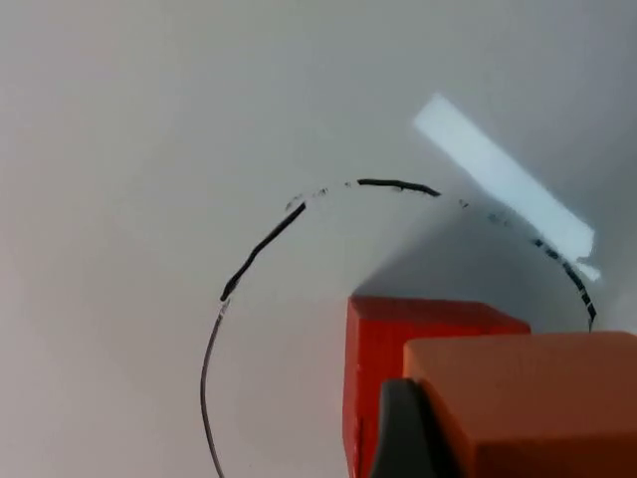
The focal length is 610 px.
- Say how far the red cube at pixel (383,358) is from the point at (320,167).
- It's about 0.082 m.
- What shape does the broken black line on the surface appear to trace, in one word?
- circle
- Find which of the point at (522,437) and the point at (61,168) lies farther from the camera.
- The point at (61,168) lies farther out.
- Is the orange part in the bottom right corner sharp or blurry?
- slightly blurry
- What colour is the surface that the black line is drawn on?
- white or pale grey
- Range to the red cube at pixel (383,358)?
- Around 0.168 m.
